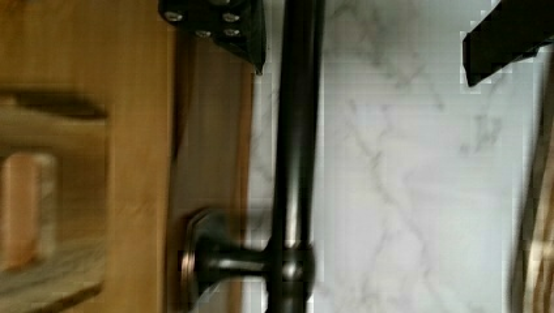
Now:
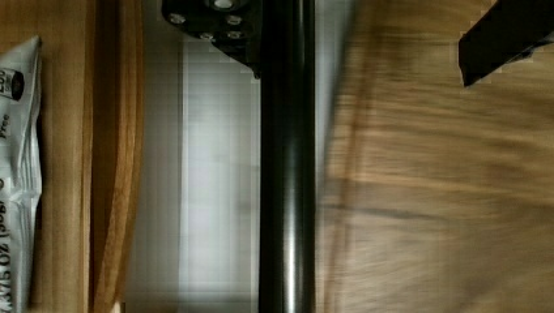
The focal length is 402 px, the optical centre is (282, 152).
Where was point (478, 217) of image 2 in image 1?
out of view
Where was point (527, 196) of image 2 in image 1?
out of view
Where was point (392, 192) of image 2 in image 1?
out of view
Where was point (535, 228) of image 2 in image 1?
out of view
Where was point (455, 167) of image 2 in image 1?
out of view
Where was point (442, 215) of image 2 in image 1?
out of view
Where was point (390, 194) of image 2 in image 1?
out of view
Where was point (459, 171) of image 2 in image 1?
out of view
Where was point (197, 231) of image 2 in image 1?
[422, 168]
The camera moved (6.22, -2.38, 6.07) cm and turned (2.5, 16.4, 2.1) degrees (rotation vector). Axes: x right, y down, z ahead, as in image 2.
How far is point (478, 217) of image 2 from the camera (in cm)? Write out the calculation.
Same point in image 1: out of view, so can't triangulate
Estimated depth ≈ 22.6 cm
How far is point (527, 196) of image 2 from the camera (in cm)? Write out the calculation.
Same point in image 1: out of view, so can't triangulate
Estimated depth ≈ 22.9 cm
